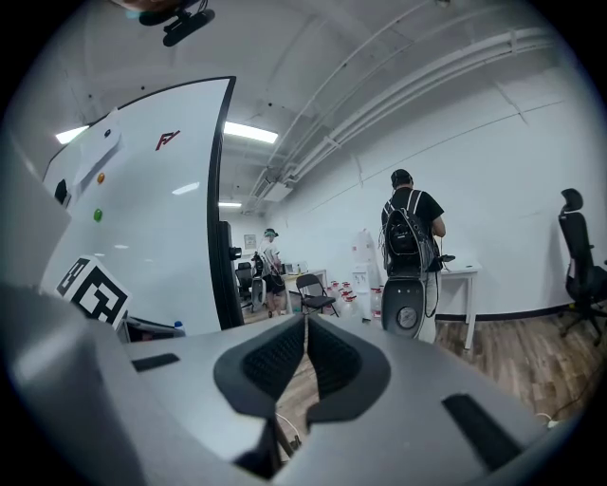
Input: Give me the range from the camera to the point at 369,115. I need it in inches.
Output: ~58.2 in
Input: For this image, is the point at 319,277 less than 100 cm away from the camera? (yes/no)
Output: No
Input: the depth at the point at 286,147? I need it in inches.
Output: ~109.4 in
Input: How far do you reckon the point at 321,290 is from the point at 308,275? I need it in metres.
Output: ~0.430 m
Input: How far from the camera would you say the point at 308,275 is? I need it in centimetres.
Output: ~250.8 cm
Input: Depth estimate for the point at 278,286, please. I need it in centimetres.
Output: ~234.2 cm
